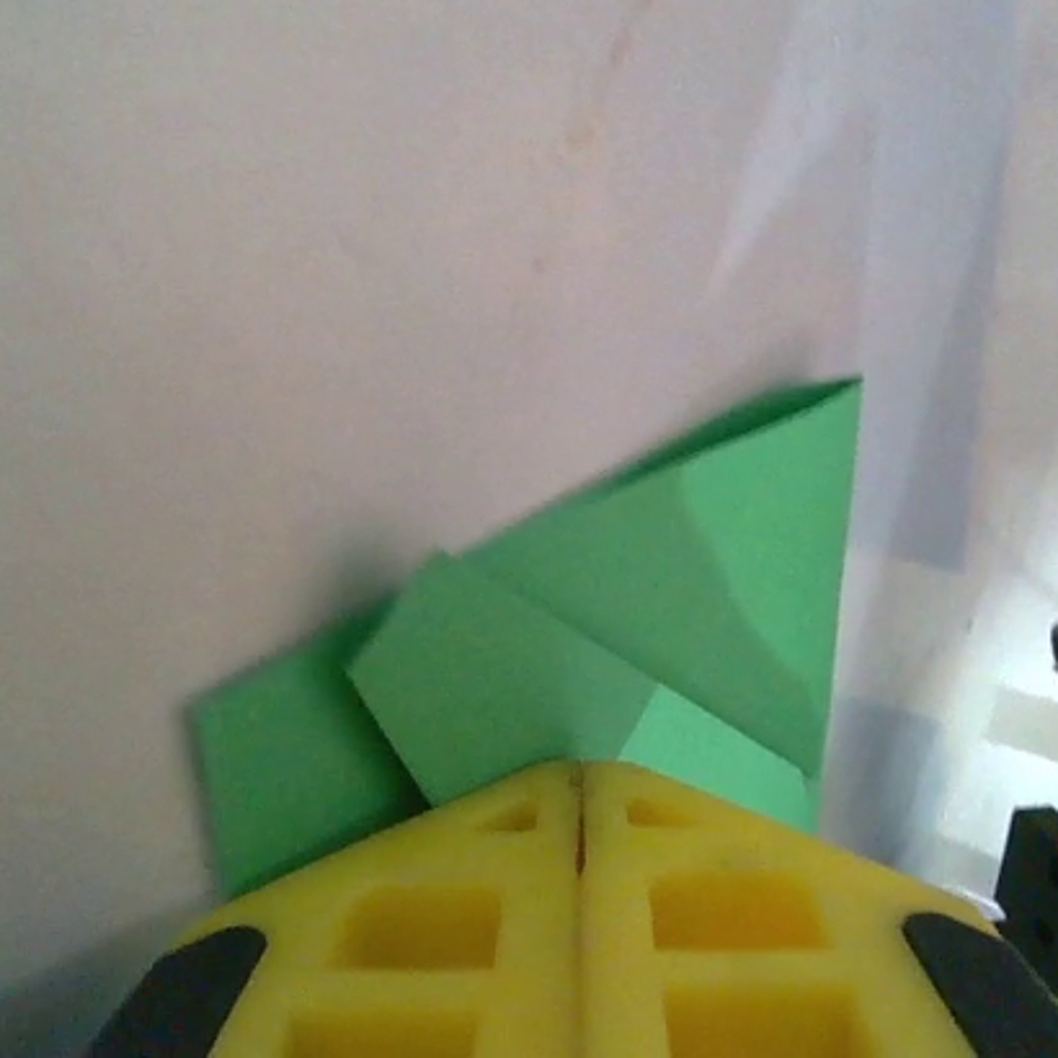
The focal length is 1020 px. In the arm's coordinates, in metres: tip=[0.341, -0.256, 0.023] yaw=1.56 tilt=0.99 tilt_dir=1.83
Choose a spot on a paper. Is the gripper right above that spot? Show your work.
Paper: at (630, 579)
Spot straight below the gripper: (518, 790)
Gap right in the picture ≈ 0.013 m
Gap up in the picture ≈ 0.019 m
Picture right, in the arm's axes = (cos(yaw), sin(yaw)) = (cos(1.56), sin(1.56)) = (0.011, 1.000)
Picture up, in the arm's axes = (-sin(yaw), cos(yaw)) = (-1.000, 0.011)
Move = gap right × picture right + gap up × picture up = 0.013 × (0.011, 1.000) + 0.019 × (-1.000, 0.011) = (-0.019, 0.013) m
Goal = tip + move = (0.341, -0.256) + (-0.019, 0.013) = (0.322, -0.243) m
Length of the move = √((-0.019)² + 0.013²) = 0.023 m
Lined up (within 0.02 m)? 0.023 ≥ 0.02, so no
